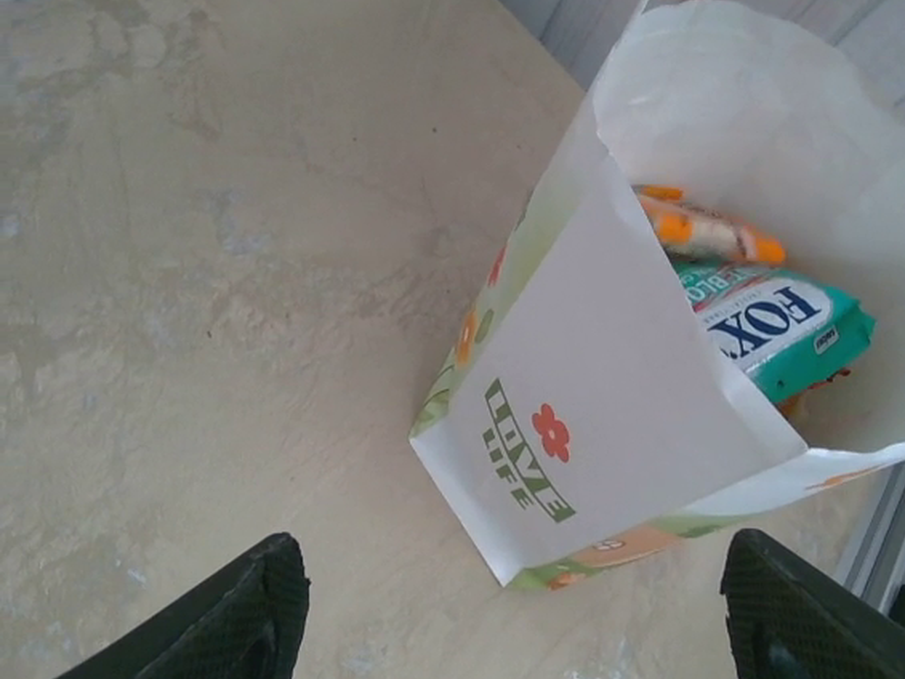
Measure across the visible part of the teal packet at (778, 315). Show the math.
Real size: about 7.1 cm
Edge pixels: (726, 263), (835, 372)
Apparent size = sqrt((835 - 726)^2 + (372 - 263)^2) = 154 px
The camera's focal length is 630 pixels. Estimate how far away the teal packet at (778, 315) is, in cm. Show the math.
Distance from the camera = focal length * real size / apparent size = 630 * 7.1 / 154 = 29.0 cm
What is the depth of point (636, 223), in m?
0.19
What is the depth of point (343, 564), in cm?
35.3
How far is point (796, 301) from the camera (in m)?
0.29
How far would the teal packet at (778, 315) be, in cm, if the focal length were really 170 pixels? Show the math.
Distance from the camera = focal length * real size / apparent size = 170 * 7.1 / 154 = 7.8 cm
